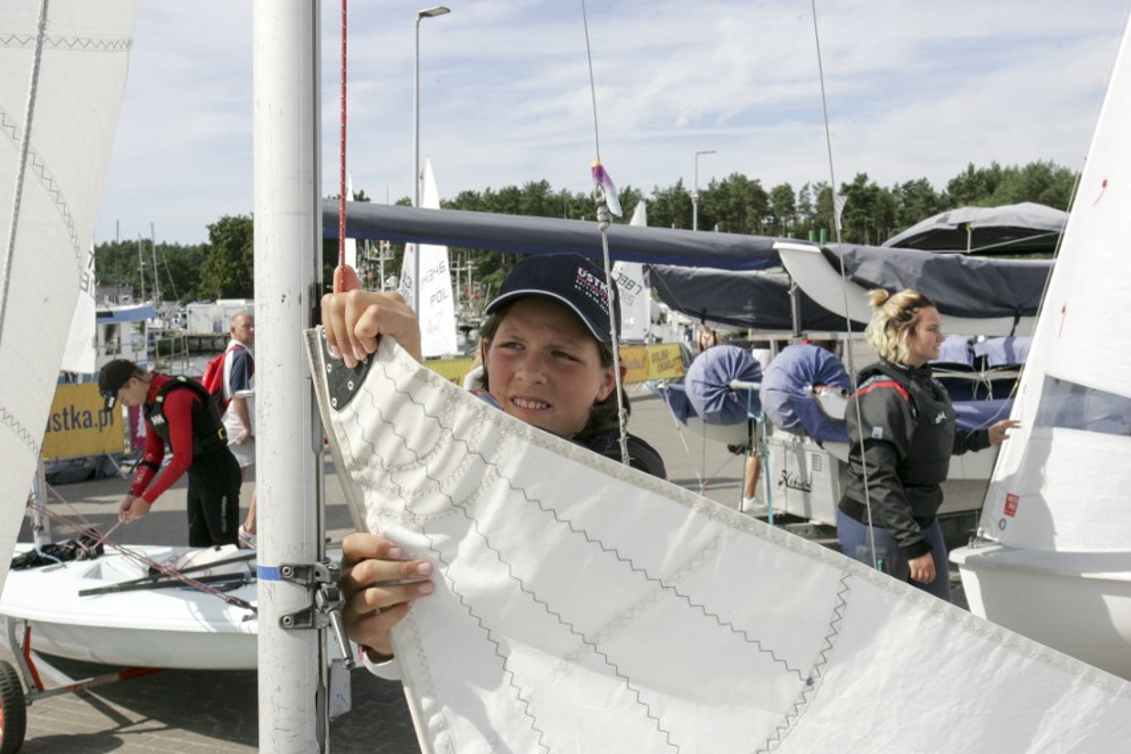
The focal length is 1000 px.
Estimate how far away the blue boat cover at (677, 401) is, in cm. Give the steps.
Endpoints: (663, 384), (687, 425)
True size ~ 38.8 cm
Size in the image = sqrt((687 - 663)**2 + (425 - 384)**2) = 48 px
Distance from the camera = focal length * true size / size in the image = 1000 * 38.8 / 48 = 808.3 cm
